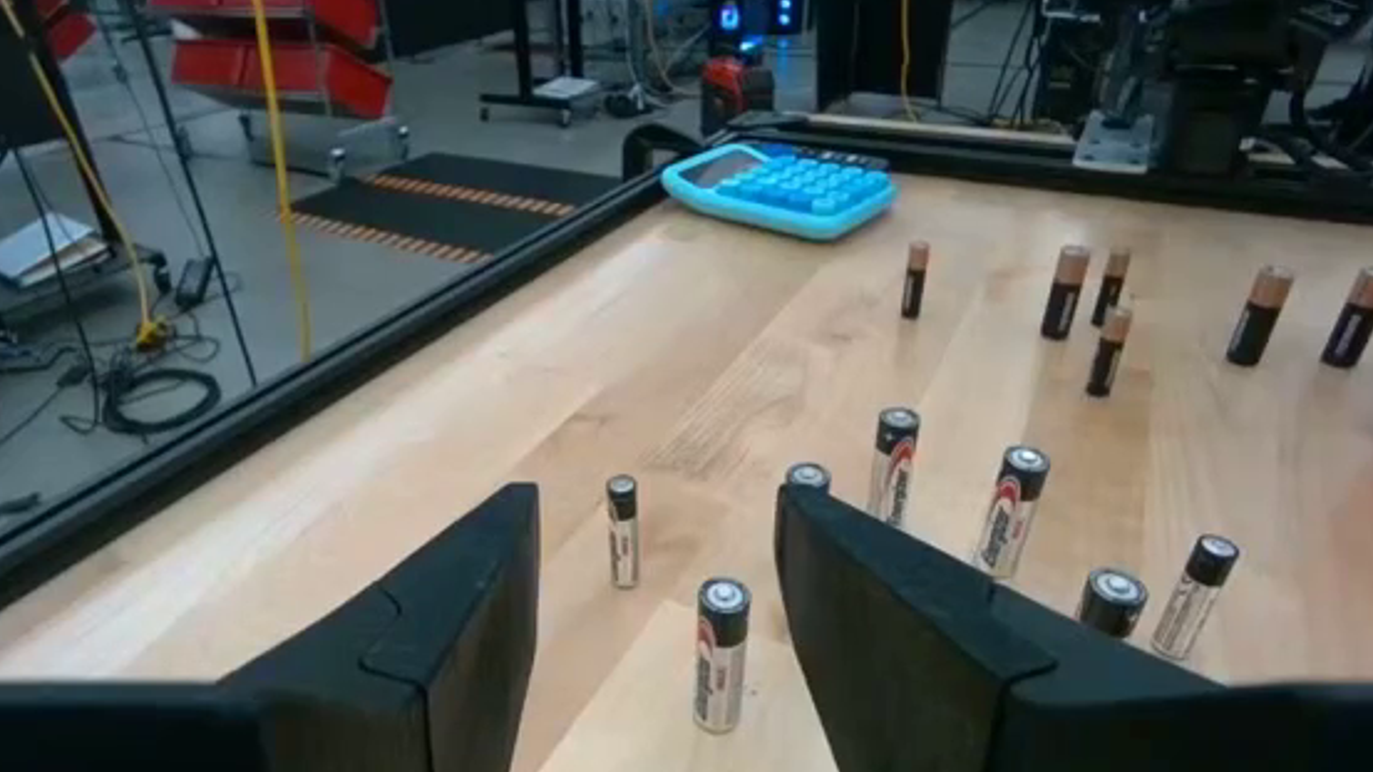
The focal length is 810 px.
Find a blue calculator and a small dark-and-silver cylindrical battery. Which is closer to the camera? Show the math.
Blue calculator: pixel (795, 189), depth ≈ 58.5 cm
Small dark-and-silver cylindrical battery: pixel (1215, 557), depth ≈ 23.3 cm
Compare the depths: 23.3 < 58.5
Closer: small dark-and-silver cylindrical battery
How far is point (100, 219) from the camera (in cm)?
266.5
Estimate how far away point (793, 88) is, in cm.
452.0
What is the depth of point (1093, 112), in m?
0.742
